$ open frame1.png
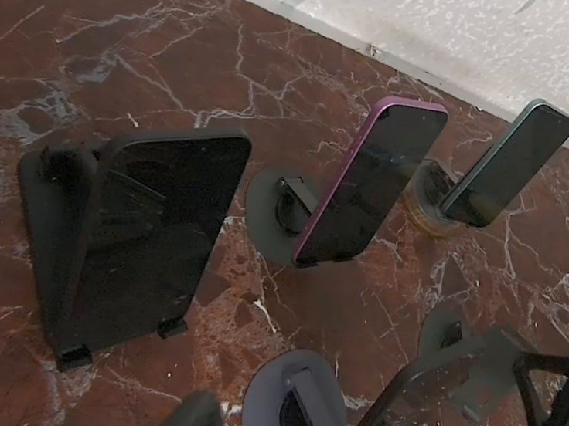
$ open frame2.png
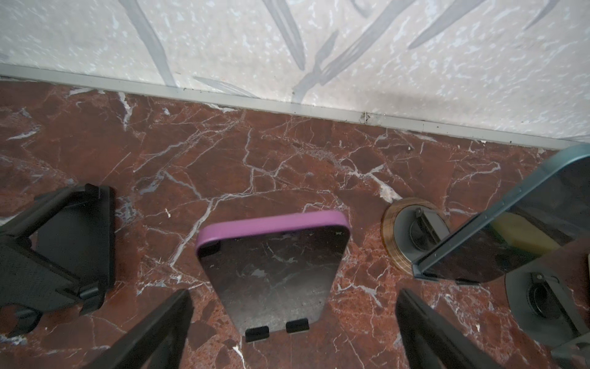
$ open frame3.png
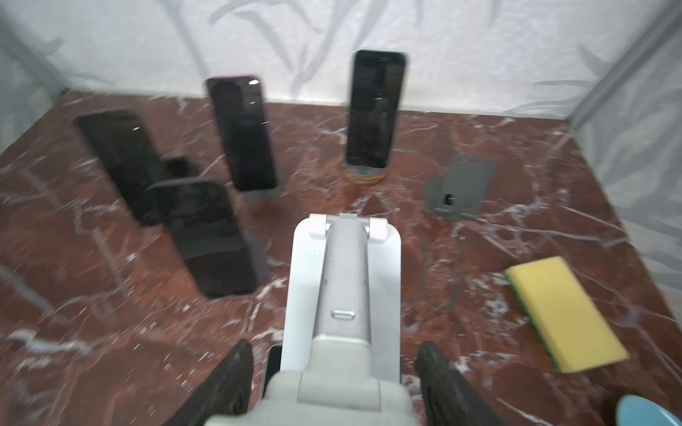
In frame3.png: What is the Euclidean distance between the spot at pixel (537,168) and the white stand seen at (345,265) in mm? 490 millimetres
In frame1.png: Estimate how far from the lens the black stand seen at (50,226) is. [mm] 370 millimetres
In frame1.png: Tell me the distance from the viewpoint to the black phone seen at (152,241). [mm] 305 millimetres
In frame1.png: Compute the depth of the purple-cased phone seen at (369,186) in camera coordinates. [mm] 378 millimetres
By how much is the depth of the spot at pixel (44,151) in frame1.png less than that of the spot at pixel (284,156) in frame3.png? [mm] 78 millimetres
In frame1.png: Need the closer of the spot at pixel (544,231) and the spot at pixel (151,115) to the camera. The spot at pixel (151,115)
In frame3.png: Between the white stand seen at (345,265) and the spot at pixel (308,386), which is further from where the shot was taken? The white stand seen at (345,265)
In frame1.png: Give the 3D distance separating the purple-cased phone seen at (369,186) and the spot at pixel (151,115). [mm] 177 millimetres
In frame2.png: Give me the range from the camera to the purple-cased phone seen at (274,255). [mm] 98 millimetres
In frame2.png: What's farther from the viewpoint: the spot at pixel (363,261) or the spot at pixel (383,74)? The spot at pixel (383,74)
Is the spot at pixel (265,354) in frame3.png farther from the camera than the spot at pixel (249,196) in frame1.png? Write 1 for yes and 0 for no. 0
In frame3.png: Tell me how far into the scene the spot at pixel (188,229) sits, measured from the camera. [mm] 243 millimetres
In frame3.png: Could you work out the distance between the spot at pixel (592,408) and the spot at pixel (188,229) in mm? 463 millimetres
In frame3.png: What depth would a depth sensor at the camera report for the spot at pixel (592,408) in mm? 258 millimetres
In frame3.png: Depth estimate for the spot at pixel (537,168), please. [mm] 426 millimetres
